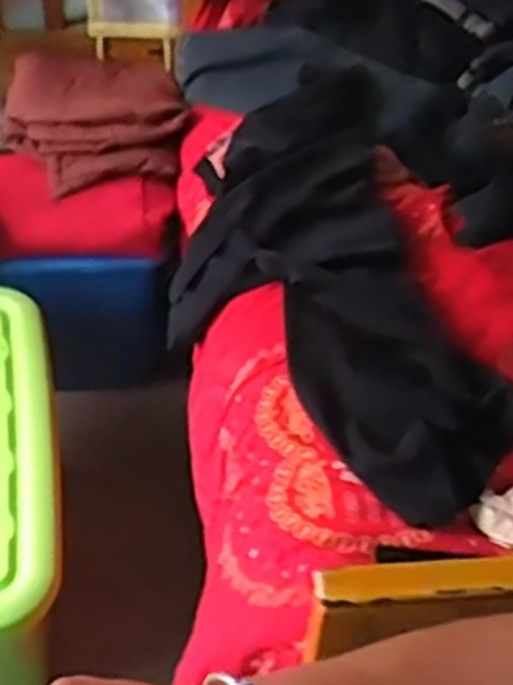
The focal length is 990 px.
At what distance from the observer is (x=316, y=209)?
1.42 meters

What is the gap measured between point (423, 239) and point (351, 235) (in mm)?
117

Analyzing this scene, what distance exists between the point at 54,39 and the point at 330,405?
1016 mm

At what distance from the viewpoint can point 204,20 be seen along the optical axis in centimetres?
181.4

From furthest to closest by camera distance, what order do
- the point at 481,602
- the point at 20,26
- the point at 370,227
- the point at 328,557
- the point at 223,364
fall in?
the point at 20,26 → the point at 370,227 → the point at 223,364 → the point at 328,557 → the point at 481,602

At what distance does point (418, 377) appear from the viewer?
3.867 feet

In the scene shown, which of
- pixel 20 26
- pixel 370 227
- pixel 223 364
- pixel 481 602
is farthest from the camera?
pixel 20 26

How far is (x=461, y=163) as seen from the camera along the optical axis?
1.56 meters

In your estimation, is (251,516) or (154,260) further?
(154,260)

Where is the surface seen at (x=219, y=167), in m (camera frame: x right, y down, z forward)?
(-0.057, -0.271, 1.547)

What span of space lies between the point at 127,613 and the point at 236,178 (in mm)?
760

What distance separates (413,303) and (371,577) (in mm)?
587

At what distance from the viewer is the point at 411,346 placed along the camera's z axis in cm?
125.1

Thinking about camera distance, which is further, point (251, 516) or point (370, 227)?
point (370, 227)

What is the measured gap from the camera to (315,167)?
1470mm

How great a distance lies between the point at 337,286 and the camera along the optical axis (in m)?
1.31

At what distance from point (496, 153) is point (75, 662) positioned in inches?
40.72

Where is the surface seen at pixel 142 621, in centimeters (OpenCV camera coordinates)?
(-19.4, 47.8, 167.3)

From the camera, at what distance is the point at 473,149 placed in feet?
4.97

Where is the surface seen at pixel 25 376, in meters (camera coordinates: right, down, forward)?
(-0.331, 0.049, 1.413)

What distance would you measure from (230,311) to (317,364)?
0.20 metres

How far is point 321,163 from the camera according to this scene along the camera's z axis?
1478 millimetres

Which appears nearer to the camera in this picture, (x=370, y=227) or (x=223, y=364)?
(x=223, y=364)
